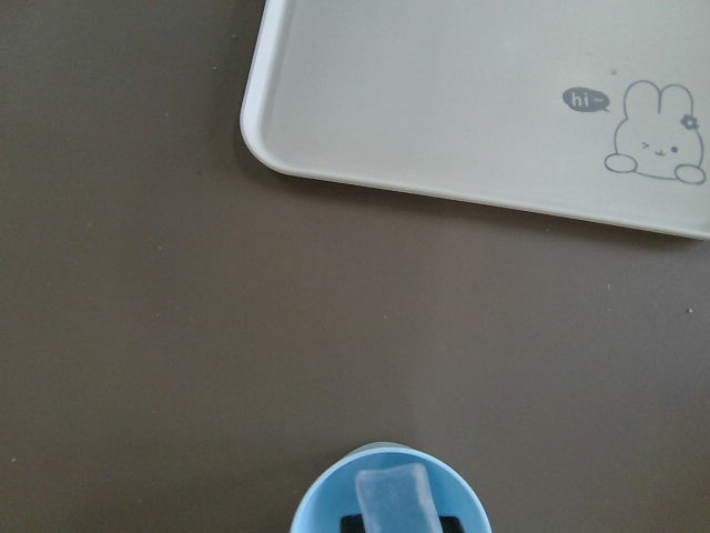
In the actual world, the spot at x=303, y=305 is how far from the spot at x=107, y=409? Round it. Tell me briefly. The 3D distance between the spot at x=303, y=305 and the spot at x=107, y=409 comes to 5 in.
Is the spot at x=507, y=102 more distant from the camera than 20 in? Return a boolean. False
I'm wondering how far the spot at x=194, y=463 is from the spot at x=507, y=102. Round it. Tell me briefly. Going straight from the spot at x=507, y=102 to the spot at x=194, y=463 covers 11 in.
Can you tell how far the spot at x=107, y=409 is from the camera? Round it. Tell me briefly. The camera is separated from the spot at x=107, y=409 by 11 in.
